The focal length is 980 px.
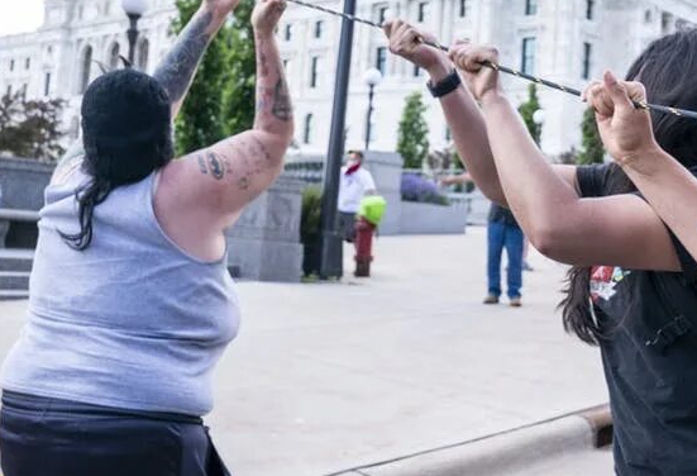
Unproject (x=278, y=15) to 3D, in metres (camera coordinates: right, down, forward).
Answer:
(-0.22, -0.70, 3.08)

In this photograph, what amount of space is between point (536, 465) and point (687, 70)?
422 centimetres

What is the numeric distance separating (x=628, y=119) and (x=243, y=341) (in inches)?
279

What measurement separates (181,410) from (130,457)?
0.17m

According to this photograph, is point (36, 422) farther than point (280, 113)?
No

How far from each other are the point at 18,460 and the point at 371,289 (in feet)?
36.1

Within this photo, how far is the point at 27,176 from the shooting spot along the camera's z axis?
48.8ft

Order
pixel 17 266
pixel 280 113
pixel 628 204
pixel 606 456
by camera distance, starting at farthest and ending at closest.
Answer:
1. pixel 17 266
2. pixel 606 456
3. pixel 280 113
4. pixel 628 204

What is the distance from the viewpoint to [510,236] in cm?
1199

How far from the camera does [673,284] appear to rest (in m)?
1.98

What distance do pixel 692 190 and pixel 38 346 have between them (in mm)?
1686

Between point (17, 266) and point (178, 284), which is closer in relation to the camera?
point (178, 284)

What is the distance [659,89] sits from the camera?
2113 millimetres

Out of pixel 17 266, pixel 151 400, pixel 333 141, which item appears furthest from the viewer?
pixel 333 141

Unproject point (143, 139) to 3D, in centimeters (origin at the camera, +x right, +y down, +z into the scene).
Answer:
(-52, -25, 257)

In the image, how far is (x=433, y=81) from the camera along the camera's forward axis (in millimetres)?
2732

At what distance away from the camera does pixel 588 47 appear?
7502 cm

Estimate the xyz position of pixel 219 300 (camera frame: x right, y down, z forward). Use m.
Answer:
(-0.34, 0.16, 2.66)

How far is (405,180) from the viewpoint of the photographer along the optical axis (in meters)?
32.9

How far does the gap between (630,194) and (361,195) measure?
554 inches

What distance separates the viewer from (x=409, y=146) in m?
61.9

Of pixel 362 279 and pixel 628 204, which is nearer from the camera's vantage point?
pixel 628 204

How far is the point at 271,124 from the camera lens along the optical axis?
117 inches
